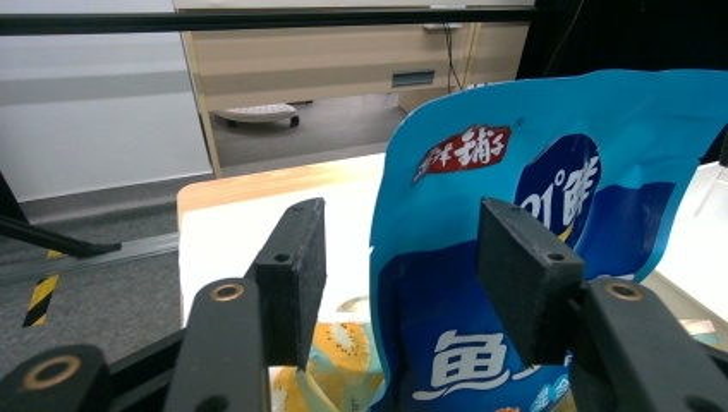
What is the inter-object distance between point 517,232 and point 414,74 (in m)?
1.69

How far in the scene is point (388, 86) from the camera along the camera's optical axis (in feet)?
5.39

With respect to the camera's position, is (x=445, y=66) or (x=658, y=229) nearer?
(x=658, y=229)

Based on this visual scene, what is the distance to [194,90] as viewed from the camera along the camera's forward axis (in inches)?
52.19

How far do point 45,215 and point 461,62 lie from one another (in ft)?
5.84

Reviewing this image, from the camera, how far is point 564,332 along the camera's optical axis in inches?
2.99

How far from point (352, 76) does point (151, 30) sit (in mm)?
803

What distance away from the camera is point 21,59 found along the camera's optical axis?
1077 mm

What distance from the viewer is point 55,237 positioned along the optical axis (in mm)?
1132

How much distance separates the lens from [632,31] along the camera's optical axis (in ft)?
4.37

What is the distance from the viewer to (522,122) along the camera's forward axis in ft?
0.38

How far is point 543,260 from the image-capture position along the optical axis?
0.07m

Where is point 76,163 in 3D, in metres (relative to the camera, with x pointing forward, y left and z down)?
(1.290, 1.007, -0.148)

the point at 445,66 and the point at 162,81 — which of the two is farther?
the point at 445,66

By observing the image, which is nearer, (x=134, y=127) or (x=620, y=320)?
(x=620, y=320)

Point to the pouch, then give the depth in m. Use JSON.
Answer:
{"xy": [558, 198], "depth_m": 0.151}

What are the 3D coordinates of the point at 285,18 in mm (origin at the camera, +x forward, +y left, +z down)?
(1021, 217, -518)

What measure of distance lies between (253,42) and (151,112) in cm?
43.3
